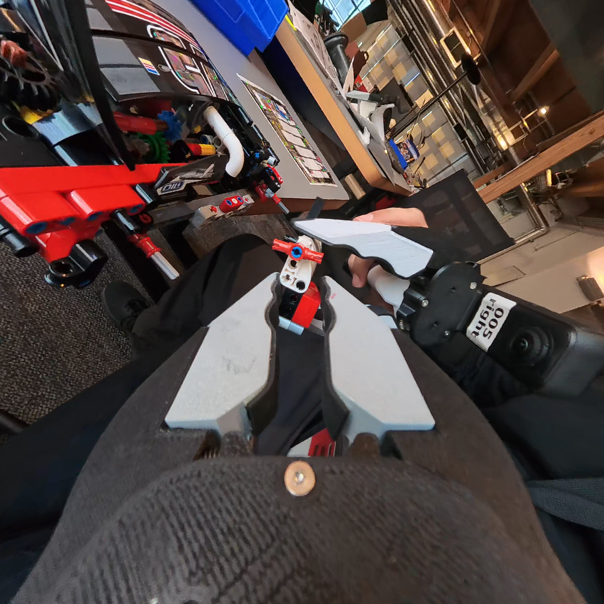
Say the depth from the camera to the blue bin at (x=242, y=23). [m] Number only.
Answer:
0.431
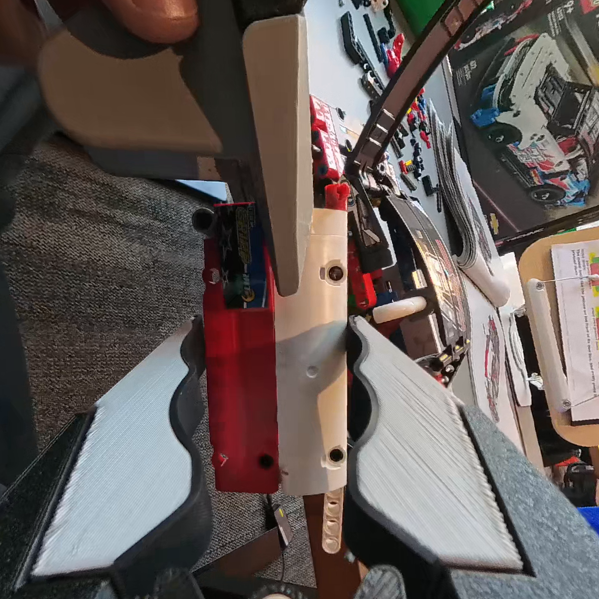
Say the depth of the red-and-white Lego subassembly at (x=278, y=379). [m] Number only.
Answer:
0.134
